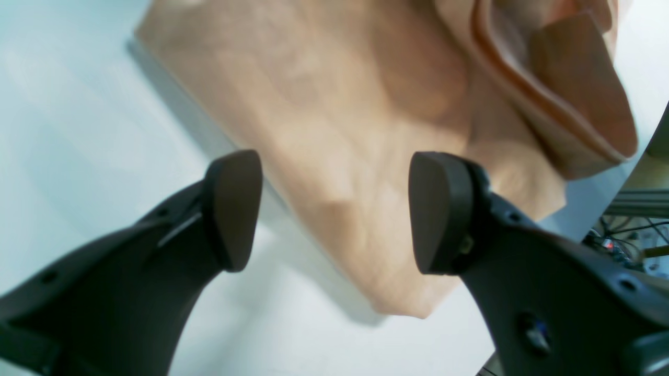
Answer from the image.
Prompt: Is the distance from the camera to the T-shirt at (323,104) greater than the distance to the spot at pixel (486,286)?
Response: Yes.

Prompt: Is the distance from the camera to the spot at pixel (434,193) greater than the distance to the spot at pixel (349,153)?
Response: No.

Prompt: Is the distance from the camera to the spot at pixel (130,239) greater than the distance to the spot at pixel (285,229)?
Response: No.

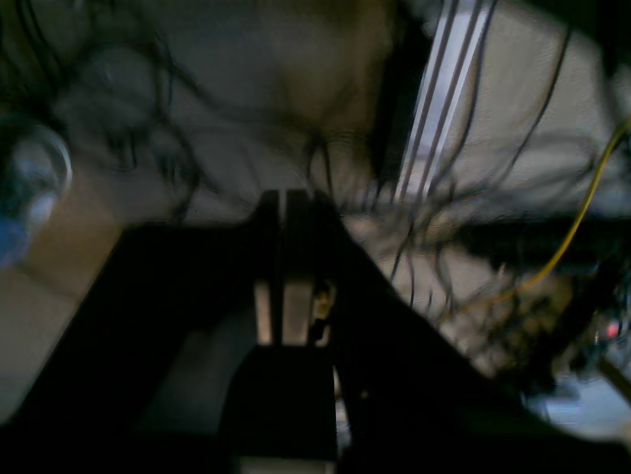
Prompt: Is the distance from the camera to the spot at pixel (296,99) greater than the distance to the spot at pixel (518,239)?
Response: No.

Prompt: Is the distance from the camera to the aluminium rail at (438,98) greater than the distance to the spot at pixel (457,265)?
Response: No.

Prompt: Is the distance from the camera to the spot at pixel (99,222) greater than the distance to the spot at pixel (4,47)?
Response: Yes.

